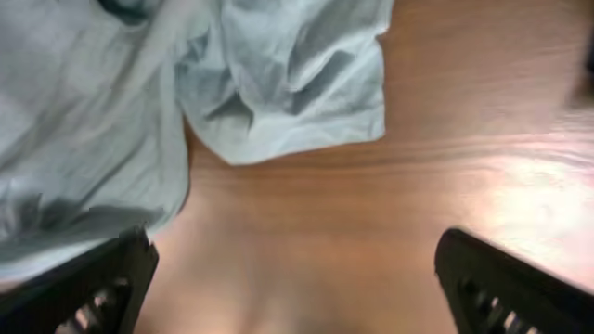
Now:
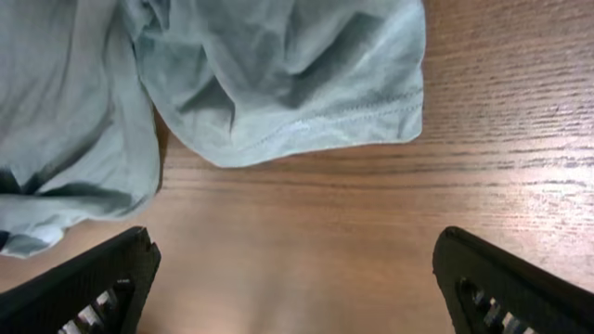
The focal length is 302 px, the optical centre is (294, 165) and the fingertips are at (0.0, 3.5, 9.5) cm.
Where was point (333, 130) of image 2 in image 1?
[322, 132]
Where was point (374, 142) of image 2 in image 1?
[351, 141]
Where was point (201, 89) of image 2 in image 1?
[224, 102]
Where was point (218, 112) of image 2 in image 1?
[238, 119]
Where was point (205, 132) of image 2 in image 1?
[226, 134]
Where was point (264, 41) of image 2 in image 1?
[274, 69]
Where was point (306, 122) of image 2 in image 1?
[303, 126]
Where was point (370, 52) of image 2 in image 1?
[347, 77]
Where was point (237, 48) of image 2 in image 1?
[255, 73]
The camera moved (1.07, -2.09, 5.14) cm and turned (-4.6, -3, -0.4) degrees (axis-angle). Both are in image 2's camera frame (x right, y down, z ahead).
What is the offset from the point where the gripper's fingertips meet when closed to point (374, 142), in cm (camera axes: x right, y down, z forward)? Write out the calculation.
Match in image 1: (351, 141)
Lens distortion: small
Corrected for the turn = (351, 141) rotated by (4.6, 3, 0.4) degrees = (368, 116)
Parallax in y = 116 - 142 = -26 px
Pixels from centre = 116 - 165 = -49 px
Depth = (focal length * move down - pixels from centre * move ahead) / parallax = (302 * (-2.09) - (-49) * 5.14) / (-26) = (-631.18 - (-251.86)) / (-26) = -379.32 / (-26) = 14.6 cm
Right of the camera = (x - centre x) * depth / focal length = (374 - 294) * 14.6 / 302 = 3.9 cm
Down from the camera = (y - centre y) * depth / focal length = (142 - 165) * 14.6 / 302 = -1.1 cm
From the fingertips = (right, down, depth) - fingertips = (3.9, -1.1, 14.6) - (0.0, 3.5, 9.5) = (3.9, -4.6, 5.1) cm
If I closed now, would that point be between the fingertips? no
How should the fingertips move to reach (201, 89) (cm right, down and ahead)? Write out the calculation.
Match in image 1: (224, 102)
Lens distortion: small
Corrected for the turn = (224, 102) rotated by (4.6, 3, 0.4) degrees = (240, 77)
Parallax in x = 240 - 201 = 39 px
Pixels from centre = 240 - 294 = -54 px
Depth = (focal length * move right - pixels from centre * move ahead) / parallax = (302 * 1.07 - (-54) * 5.14) / 39 = (323.14 - (-277.56)) / 39 = 600.7 / 39 = 15.4 cm
Right of the camera = (x - centre x) * depth / focal length = (201 - 294) * 15.4 / 302 = -4.7 cm
Down from the camera = (y - centre y) * depth / focal length = (89 - 165) * 15.4 / 302 = -3.9 cm
From the fingertips = (right, down, depth) - fingertips = (-4.7, -3.9, 15.4) - (0.0, 3.5, 9.5) = (-4.7, -7.4, 5.9) cm
If I closed now, would that point be between the fingertips? no
